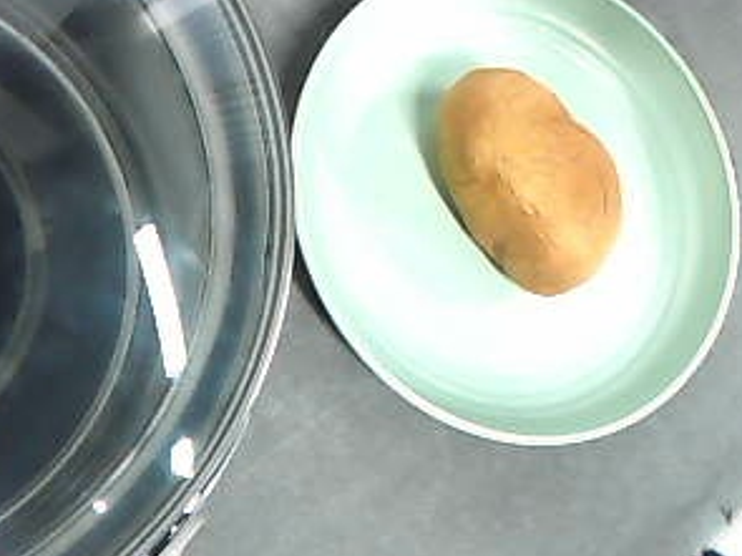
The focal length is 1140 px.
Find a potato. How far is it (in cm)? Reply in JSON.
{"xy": [534, 182], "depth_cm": 43.7}
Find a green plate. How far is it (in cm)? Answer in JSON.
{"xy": [516, 366], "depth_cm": 47.6}
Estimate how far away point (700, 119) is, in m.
0.506
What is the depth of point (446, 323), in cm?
46.9
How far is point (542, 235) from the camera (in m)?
0.441
